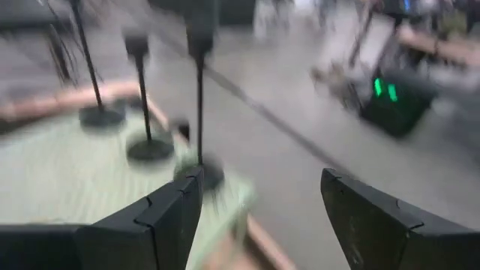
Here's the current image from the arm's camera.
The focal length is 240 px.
Give the end-effector-frame move to the black stem seen at <139, 60>, all three parts. Give it in mm. A rough figure will do.
Answer:
Left by 122 mm / up by 40 mm / forward by 182 mm
